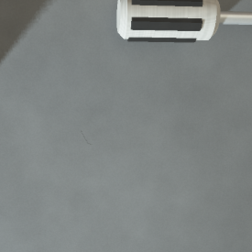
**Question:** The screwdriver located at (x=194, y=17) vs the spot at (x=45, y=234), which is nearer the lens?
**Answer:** the screwdriver located at (x=194, y=17)

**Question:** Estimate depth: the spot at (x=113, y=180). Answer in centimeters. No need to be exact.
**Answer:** 23 centimeters

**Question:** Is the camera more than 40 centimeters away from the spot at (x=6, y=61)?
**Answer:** nope

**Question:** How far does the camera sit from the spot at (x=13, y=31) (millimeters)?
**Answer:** 206 millimeters

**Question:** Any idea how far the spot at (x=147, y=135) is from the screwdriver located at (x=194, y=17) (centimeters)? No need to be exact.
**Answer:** 7 centimeters

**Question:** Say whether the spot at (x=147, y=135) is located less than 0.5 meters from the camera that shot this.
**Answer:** yep

